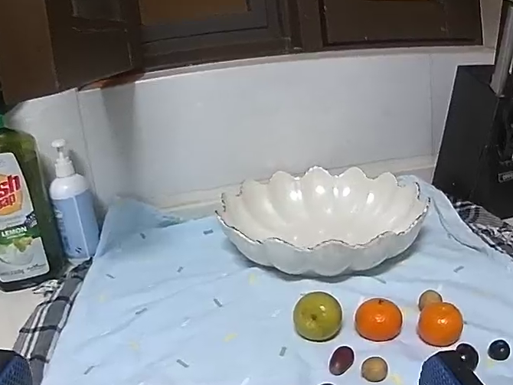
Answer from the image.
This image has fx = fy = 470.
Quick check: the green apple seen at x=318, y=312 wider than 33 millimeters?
yep

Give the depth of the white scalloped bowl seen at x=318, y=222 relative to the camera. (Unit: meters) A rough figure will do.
approx. 0.69 meters

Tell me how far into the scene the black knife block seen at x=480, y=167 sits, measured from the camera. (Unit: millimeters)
approx. 626 millimeters

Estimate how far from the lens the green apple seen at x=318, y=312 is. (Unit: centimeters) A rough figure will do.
approx. 43 centimeters

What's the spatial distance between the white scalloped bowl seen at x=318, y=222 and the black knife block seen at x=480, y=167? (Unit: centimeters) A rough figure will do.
approx. 26 centimeters

